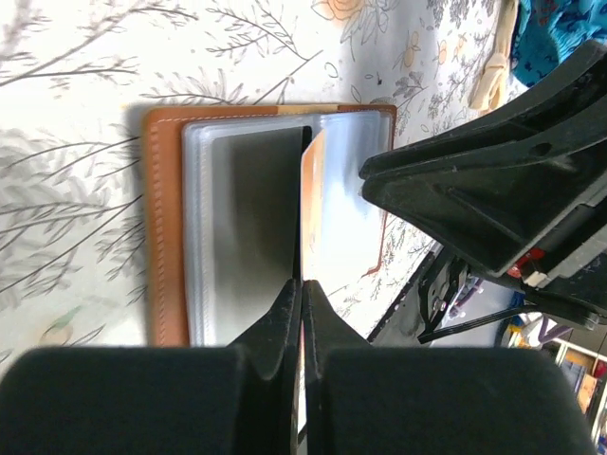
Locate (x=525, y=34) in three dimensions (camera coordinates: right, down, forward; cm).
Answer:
(19.8, -17.2, 35.9)

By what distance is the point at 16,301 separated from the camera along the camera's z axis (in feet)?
0.37

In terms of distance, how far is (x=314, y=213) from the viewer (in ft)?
0.62

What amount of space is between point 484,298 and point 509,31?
34.7 centimetres

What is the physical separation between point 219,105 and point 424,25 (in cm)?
15.8

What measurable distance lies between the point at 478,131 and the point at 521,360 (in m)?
0.19

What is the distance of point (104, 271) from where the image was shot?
0.424 feet

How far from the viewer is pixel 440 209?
198 mm

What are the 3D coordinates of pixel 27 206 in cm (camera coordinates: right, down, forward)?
(-7.3, -0.6, 10.8)

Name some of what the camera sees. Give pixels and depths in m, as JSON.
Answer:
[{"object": "yellow-gold credit card", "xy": [312, 190], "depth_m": 0.180}]

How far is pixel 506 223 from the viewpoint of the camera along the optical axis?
188mm

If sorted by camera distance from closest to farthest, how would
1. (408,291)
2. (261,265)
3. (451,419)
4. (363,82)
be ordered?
(451,419)
(261,265)
(363,82)
(408,291)

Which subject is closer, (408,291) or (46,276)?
(46,276)

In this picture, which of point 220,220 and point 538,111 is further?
point 538,111

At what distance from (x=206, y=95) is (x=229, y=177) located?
0.03m

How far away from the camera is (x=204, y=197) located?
13.6cm

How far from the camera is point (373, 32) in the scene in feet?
0.67

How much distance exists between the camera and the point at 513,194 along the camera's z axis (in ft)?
0.61
